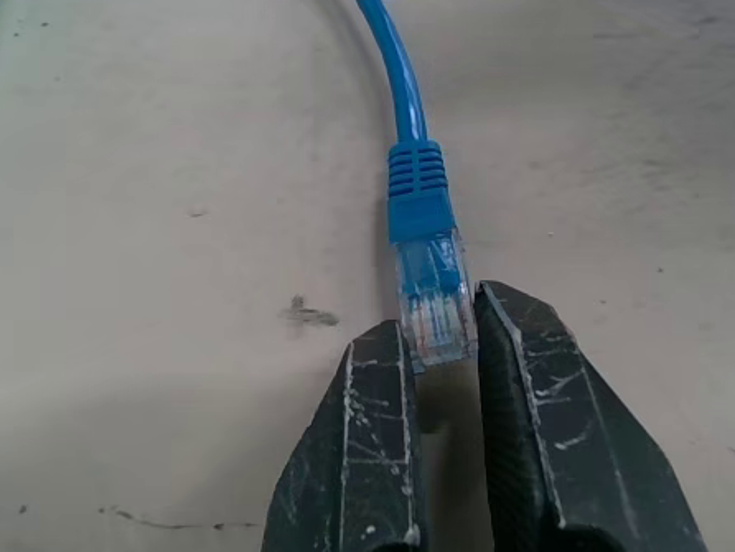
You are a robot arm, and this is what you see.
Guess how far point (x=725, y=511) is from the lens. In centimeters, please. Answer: 8.5
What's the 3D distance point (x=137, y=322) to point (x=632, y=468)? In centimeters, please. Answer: 7.8
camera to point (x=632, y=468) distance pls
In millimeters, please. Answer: 62
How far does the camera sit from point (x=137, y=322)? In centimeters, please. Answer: 10.7
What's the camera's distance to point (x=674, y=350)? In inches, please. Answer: 3.9
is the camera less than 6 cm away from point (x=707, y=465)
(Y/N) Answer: N
